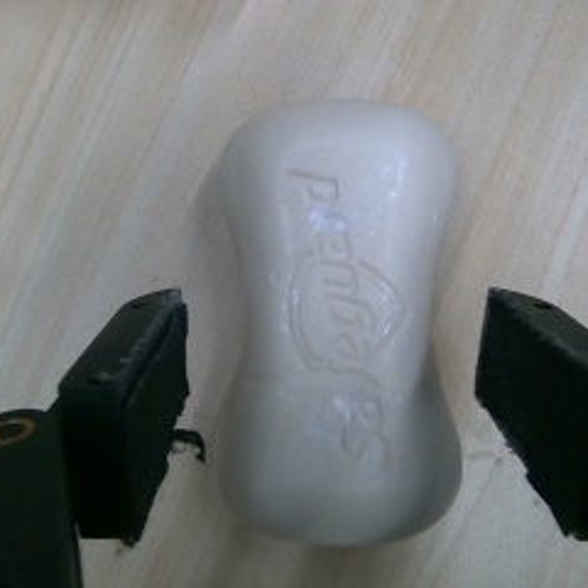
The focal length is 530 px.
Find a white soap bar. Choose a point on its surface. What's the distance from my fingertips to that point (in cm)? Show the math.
Where the fingertips would meet: at (332, 329), depth ≈ 11.4 cm
White soap bar: at (339, 442), depth ≈ 10.0 cm
Forward = object depth - fingertip depth = 10.0 - 11.4 = -1.4 cm
Right of the fingertips ≈ 0.0 cm
Down from the fingertips ≈ 2.0 cm
Total distance = √(forward² + right² + down²) = √((-1.4)² + 0.0² + 2.0²) = 2.4 cm
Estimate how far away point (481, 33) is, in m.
0.137
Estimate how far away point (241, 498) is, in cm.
10.5
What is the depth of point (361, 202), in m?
0.105
